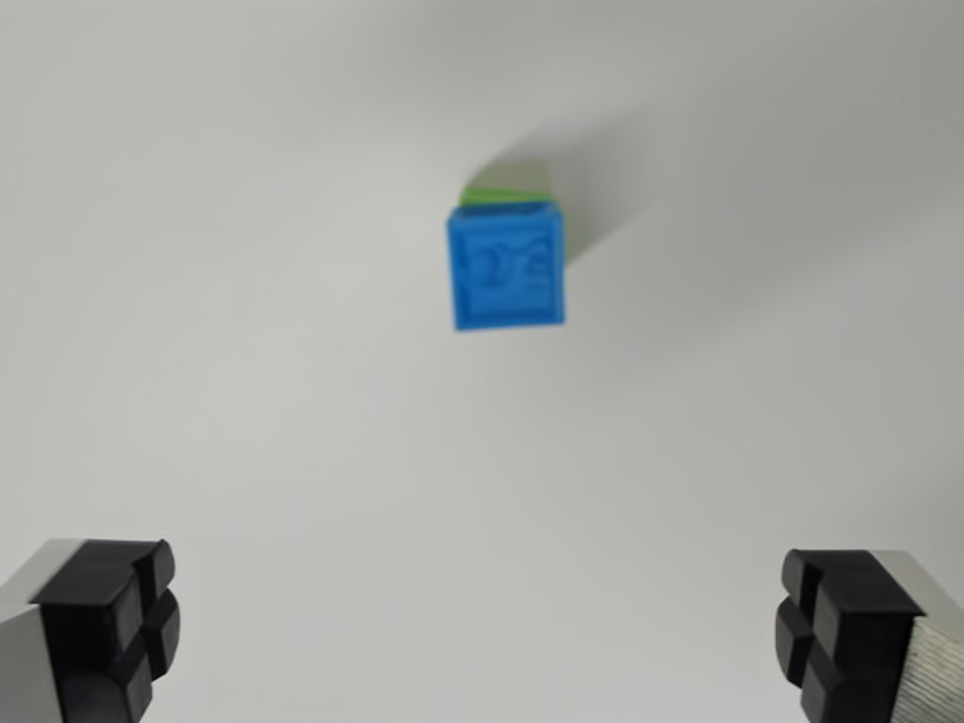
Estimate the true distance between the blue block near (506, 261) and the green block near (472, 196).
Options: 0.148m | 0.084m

0.084m

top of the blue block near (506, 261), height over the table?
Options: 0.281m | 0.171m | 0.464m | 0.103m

0.103m

